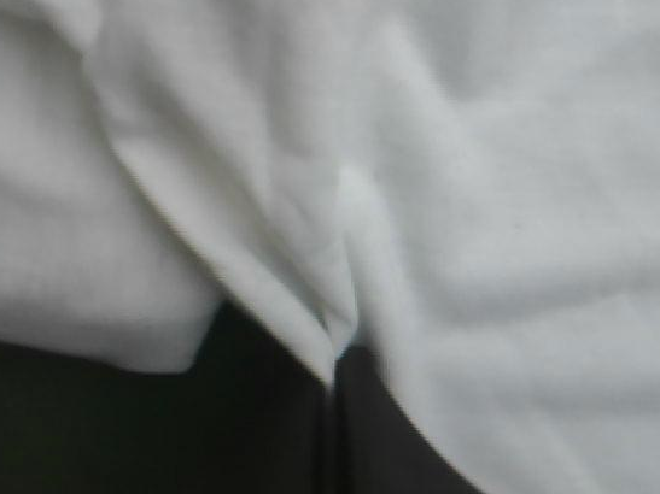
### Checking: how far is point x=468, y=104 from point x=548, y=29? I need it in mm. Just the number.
23

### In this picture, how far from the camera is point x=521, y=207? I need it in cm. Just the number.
12.5

